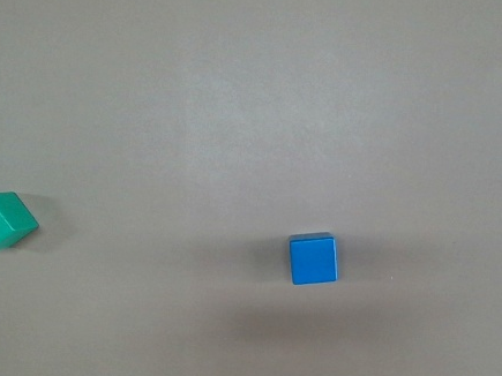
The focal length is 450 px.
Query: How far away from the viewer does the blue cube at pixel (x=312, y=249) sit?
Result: 48.8 cm
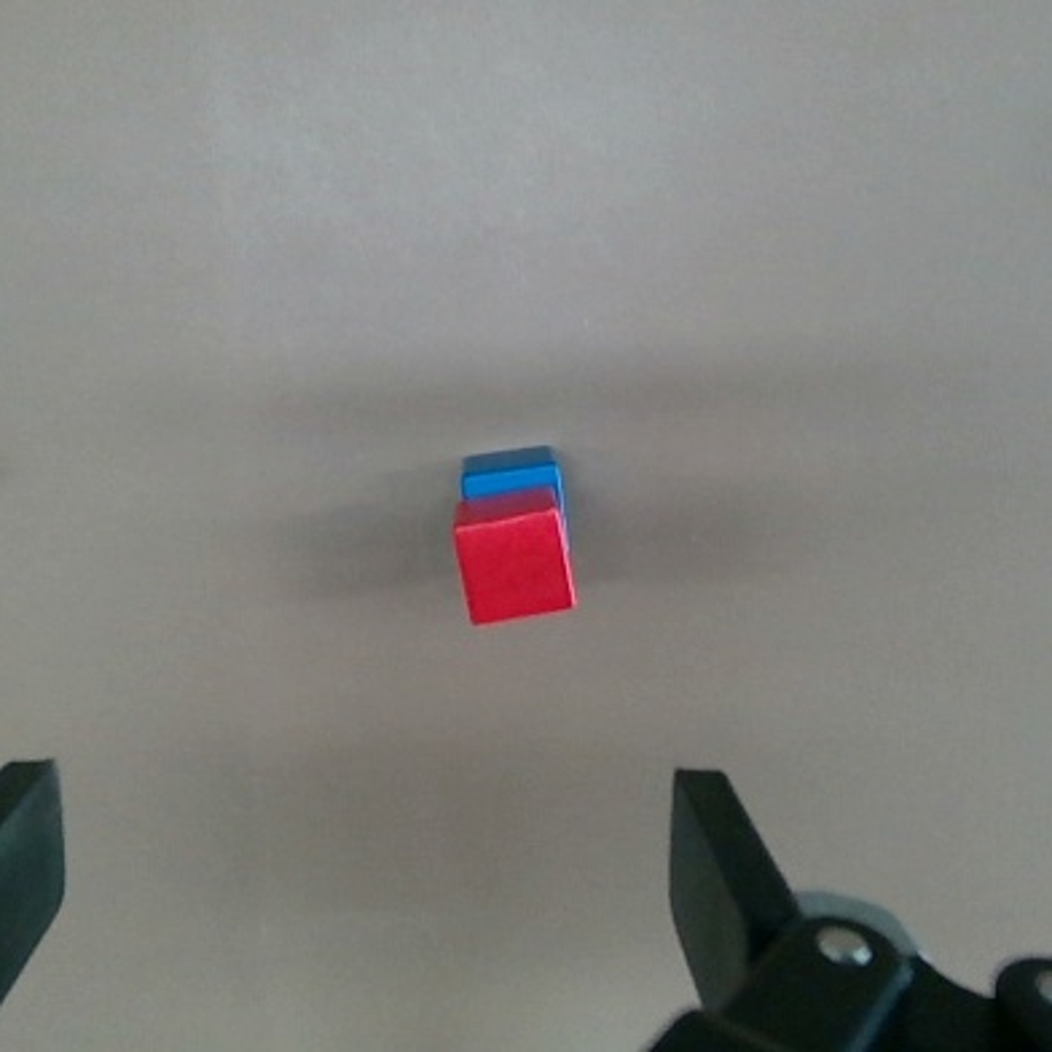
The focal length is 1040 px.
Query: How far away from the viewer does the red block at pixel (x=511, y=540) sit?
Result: 47.4 cm
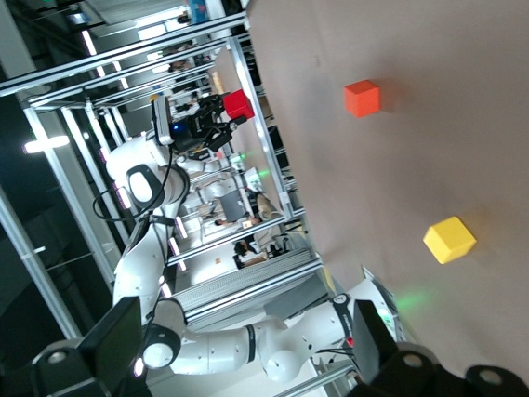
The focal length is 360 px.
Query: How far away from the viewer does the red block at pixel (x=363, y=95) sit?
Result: 67.2 cm
